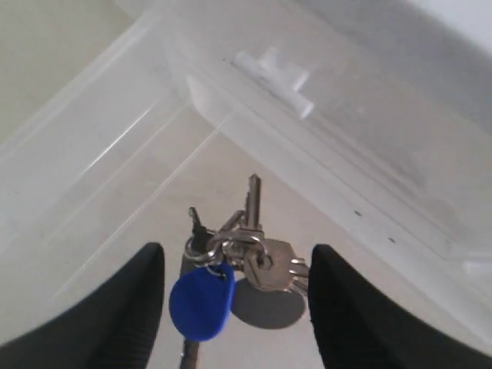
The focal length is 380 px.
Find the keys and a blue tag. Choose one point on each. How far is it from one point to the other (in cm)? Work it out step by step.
Keys: at (248, 257), depth ≈ 18.7 cm
Blue tag: at (202, 300), depth ≈ 17.9 cm
Difference in the image plane ≈ 2.8 cm
Depth difference = 18.7 - 17.9 = 0.8 cm
Total distance = sqrt(difference in the image plane^2 + depth difference^2) = sqrt(2.8^2 + 0.8^2) = 2.9 cm
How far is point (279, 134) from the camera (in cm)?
29.7
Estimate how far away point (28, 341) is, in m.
0.065
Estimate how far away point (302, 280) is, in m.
0.189
